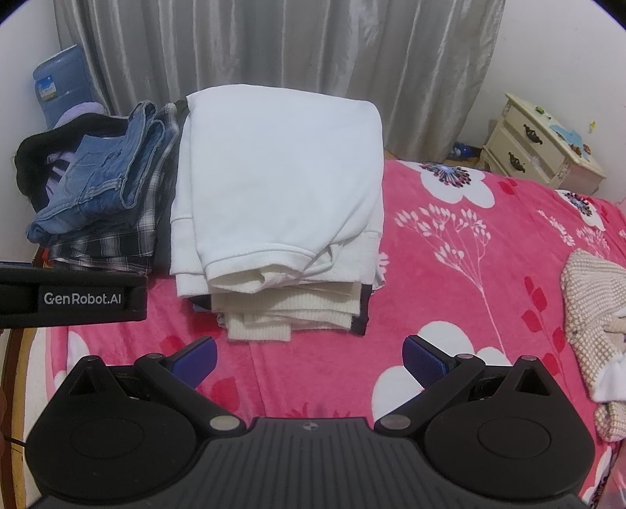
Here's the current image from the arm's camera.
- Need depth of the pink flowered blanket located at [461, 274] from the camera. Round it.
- It's 0.44 m away.
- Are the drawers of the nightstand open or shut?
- The drawers are shut.
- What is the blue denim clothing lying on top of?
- A dark plaid garment
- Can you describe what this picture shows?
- A robot gripper is in front of a bed with a pink flowered cover, with stacks of clothes on it, a grey curtain behind and a small cream nightstand in the corner.
